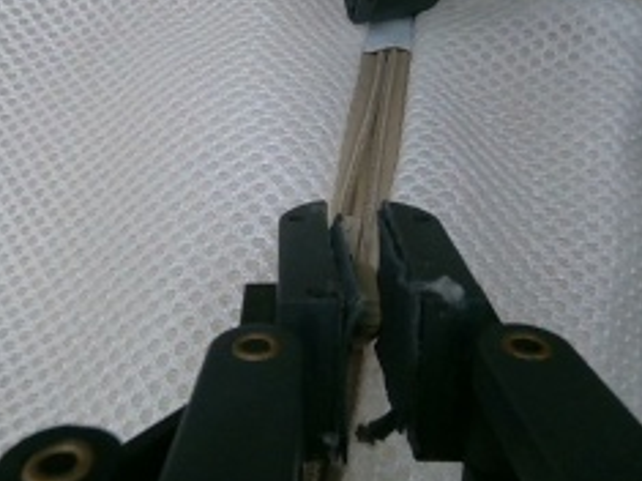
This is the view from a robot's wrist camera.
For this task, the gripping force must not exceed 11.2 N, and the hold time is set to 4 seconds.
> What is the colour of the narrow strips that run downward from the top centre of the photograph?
Beige or tan
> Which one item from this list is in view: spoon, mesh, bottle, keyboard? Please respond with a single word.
Mesh
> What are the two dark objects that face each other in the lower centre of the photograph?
Gripper jaws
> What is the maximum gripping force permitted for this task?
11.2 N
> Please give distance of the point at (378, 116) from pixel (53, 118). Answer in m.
Roughly 0.089 meters.
